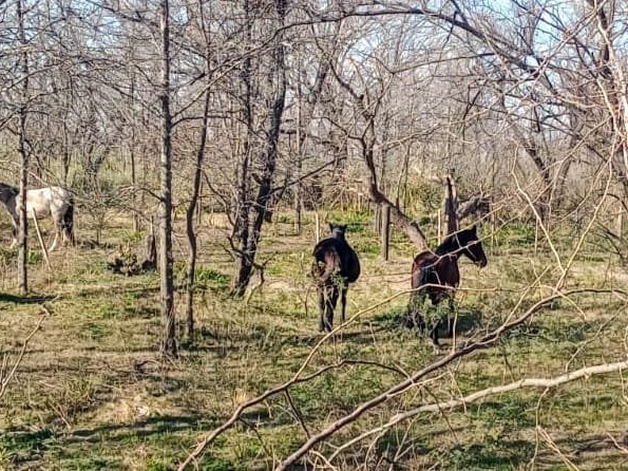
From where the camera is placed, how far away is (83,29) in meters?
8.80

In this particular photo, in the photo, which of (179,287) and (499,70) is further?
(179,287)

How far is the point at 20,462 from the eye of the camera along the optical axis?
6.46 metres

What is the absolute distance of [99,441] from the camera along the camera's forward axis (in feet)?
23.4

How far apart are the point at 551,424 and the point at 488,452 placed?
1.24 meters

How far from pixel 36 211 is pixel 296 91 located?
26.3 ft

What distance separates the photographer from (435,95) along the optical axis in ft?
29.5

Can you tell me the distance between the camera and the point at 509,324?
3.28m

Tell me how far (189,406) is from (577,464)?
131 inches

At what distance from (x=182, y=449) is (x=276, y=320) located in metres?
5.15

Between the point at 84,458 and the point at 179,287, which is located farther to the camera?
the point at 179,287

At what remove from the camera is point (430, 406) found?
136 inches

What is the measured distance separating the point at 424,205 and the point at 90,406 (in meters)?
17.4

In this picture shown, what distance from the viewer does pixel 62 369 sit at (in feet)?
30.2

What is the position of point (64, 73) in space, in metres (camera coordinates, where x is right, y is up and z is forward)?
(-2.35, 1.53, 8.45)

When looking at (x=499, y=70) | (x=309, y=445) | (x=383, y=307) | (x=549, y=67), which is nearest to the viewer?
(x=309, y=445)

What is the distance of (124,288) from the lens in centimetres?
1367

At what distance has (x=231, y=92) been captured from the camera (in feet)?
35.8

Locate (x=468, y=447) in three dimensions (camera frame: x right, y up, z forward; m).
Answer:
(1.14, -1.57, 6.83)

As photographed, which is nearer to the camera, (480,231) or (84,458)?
(84,458)

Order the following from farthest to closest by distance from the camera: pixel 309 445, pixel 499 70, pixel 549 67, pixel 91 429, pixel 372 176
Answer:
pixel 372 176 > pixel 91 429 > pixel 499 70 > pixel 549 67 > pixel 309 445

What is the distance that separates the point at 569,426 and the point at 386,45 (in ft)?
13.6

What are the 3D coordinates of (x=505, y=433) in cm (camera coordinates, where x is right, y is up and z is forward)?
(156, -162, 760)
